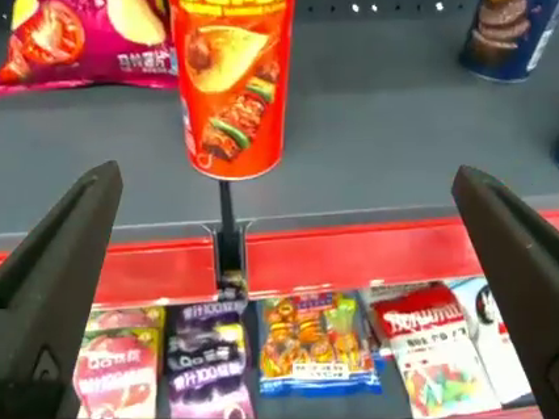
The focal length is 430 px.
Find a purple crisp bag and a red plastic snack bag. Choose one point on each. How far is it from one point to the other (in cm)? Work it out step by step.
Purple crisp bag: at (91, 38), depth ≈ 32.7 cm
Red plastic snack bag: at (420, 317), depth ≈ 63.0 cm
Difference across the image ≈ 46.8 cm
Depth difference = 63.0 - 32.7 = 30.3 cm
Distance = √(difference across the image² + depth difference²) = √(46.8² + 30.3²) = 55.8 cm
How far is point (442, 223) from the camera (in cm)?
25.8
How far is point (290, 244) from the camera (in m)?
0.25
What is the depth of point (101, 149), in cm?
30.3
